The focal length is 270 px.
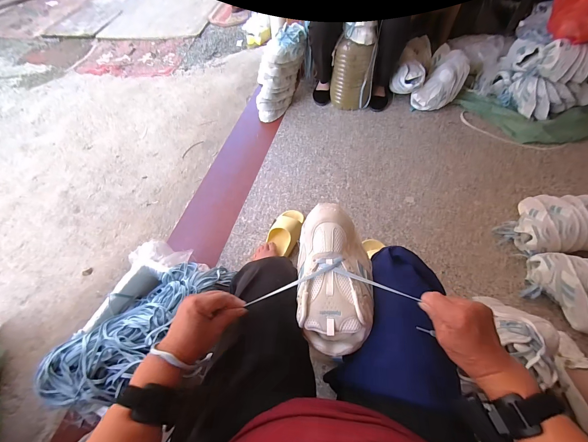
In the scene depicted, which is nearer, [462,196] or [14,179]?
[462,196]

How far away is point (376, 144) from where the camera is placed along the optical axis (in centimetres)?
121.0

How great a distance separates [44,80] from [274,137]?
1.669m

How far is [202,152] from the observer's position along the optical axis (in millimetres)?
1248

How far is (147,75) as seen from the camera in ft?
5.652

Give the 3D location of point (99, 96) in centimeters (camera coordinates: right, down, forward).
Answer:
(-117.1, -74.9, 162.5)

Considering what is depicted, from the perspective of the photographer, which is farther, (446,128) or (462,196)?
(446,128)

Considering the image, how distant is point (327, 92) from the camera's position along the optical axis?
135.7 cm

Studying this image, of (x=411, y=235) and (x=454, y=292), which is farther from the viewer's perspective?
(x=411, y=235)

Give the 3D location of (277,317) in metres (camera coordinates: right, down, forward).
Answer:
(-0.025, 0.147, 0.412)

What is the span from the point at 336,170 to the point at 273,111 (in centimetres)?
44.0

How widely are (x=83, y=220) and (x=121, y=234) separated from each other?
0.740ft

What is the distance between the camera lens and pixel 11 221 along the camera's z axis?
117.1 centimetres

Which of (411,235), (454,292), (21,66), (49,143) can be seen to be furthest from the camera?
(21,66)

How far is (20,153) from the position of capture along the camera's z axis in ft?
4.565

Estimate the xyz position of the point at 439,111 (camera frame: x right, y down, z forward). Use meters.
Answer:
(0.711, -0.531, 1.320)

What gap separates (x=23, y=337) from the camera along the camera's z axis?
0.871m

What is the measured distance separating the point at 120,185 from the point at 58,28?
1.621 m

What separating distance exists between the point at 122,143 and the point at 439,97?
1556 millimetres

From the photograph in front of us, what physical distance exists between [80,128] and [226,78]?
837 millimetres

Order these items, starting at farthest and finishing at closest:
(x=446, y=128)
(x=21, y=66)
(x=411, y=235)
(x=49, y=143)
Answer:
(x=21, y=66) → (x=49, y=143) → (x=446, y=128) → (x=411, y=235)

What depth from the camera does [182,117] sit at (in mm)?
1417

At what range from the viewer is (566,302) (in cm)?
76.0
